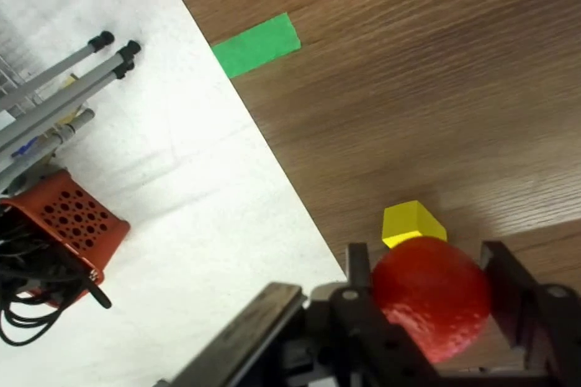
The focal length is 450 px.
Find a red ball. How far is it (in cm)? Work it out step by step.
Position in the image: (431, 286)
Endpoints: (390, 251), (477, 336)
Size in pixels = √((477 − 390)² + (336 − 251)²) = 122 px
Real size ≈ 4.2 cm
Distance = focal length × real size ÷ size in pixels = 450 × 4.2 ÷ 122 = 15.5 cm
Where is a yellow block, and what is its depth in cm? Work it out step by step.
Position in the image: (408, 221)
Endpoints: (383, 226), (436, 219)
Size in pixels = √((436 − 383)² + (226 − 219)²) = 53 px
Real size ≈ 4.4 cm
Distance = focal length × real size ÷ size in pixels = 450 × 4.4 ÷ 53 = 37.4 cm
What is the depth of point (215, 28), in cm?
29.8
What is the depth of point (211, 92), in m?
1.007
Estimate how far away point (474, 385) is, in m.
0.091
